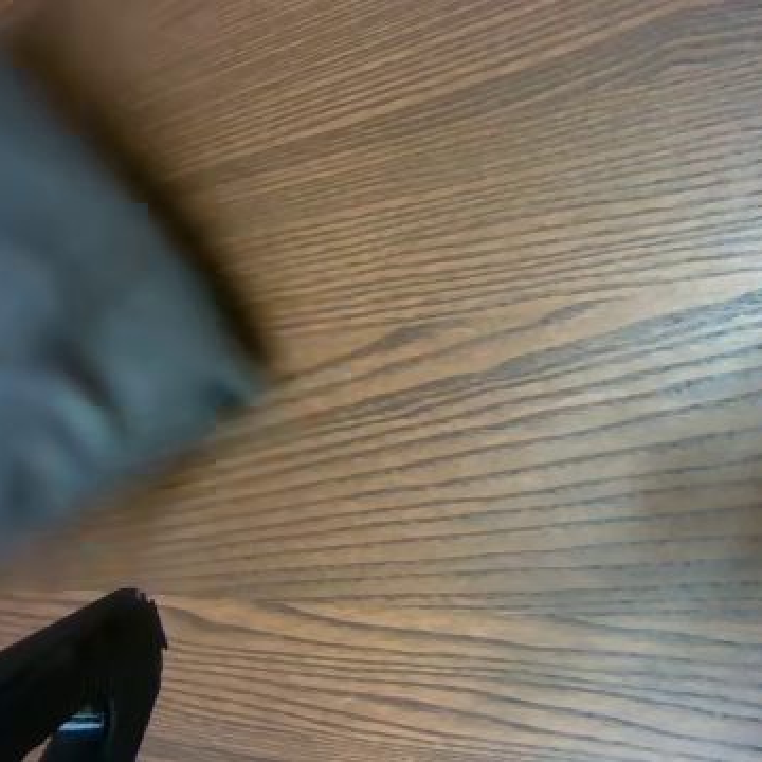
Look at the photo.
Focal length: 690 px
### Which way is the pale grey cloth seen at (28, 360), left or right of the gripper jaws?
Going by the photo, left.

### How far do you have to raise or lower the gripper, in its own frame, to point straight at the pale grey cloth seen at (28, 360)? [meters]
Move 0.044 meters down.

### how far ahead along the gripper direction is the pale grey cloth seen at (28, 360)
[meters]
Estimated 0.196 meters.

